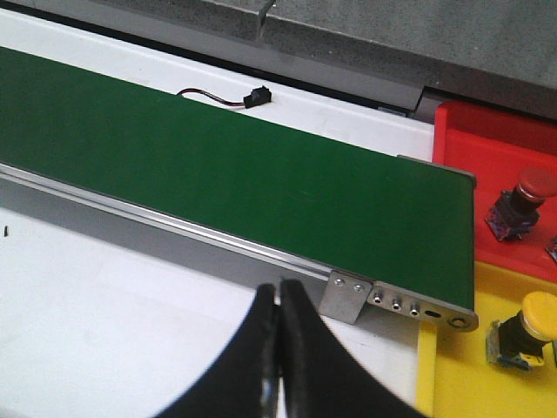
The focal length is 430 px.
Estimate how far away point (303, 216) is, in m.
0.365
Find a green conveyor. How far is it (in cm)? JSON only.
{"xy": [368, 213], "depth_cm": 37.5}
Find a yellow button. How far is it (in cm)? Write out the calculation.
Location: (538, 304)
Edges: (539, 291), (539, 339)
Size in the image = 339 − 291 = 48 px
Physical size ≈ 3.5 cm
Depth = focal length × physical size ÷ size in the image = 430 × 3.5 ÷ 48 = 31.4 cm
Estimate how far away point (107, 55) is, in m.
0.612
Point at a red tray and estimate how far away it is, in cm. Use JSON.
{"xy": [488, 143], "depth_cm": 56.4}
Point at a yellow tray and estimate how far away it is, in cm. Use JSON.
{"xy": [459, 385], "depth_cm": 35.2}
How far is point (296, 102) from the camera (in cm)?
58.4
